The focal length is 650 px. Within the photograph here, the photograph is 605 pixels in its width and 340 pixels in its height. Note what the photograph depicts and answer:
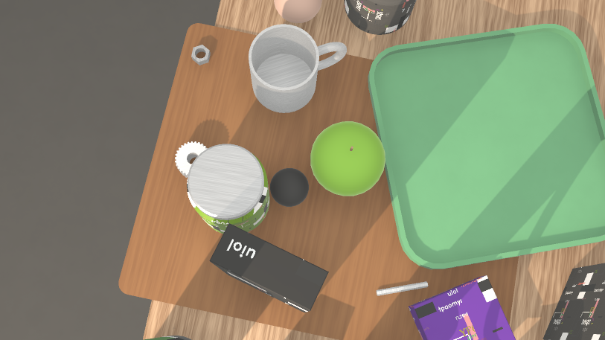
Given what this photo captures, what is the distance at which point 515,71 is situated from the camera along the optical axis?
768mm

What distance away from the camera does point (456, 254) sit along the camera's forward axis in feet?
2.352

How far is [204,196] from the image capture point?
61.6cm

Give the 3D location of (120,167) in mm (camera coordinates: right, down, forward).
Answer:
(-405, -7, 1443)

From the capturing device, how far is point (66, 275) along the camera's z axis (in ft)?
4.551

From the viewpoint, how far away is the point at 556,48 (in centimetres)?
77.6

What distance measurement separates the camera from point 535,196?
73.4 centimetres

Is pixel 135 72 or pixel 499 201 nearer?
pixel 499 201

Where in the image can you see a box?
(462, 322)

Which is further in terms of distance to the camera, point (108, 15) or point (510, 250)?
point (108, 15)

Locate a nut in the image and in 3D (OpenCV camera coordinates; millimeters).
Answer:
(198,50), at (-122, -140, 761)

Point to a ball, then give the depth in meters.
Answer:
(289,187), 0.689 meters

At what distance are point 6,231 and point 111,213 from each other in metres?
0.225

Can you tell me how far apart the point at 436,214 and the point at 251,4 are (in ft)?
1.099

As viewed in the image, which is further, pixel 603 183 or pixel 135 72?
pixel 135 72

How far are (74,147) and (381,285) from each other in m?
0.967

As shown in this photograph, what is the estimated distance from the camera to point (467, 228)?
72.4 cm

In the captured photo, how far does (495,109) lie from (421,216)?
15.7 centimetres

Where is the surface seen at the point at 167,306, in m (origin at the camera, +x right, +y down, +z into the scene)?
(-0.146, 0.149, 0.702)

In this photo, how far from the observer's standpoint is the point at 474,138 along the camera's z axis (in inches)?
29.45
